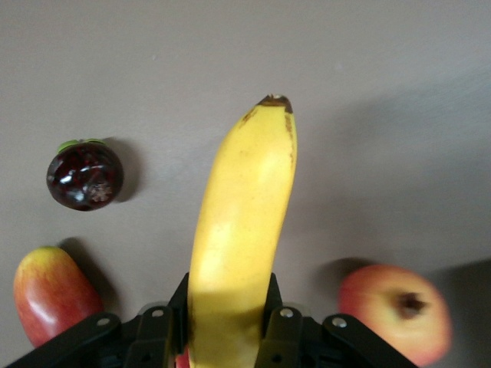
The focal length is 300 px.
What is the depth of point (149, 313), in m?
0.117
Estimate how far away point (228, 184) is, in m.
0.128
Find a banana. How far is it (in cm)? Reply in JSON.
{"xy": [246, 197], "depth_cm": 12.5}
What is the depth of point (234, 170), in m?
0.128
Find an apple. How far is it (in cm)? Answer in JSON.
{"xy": [55, 297], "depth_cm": 26.6}
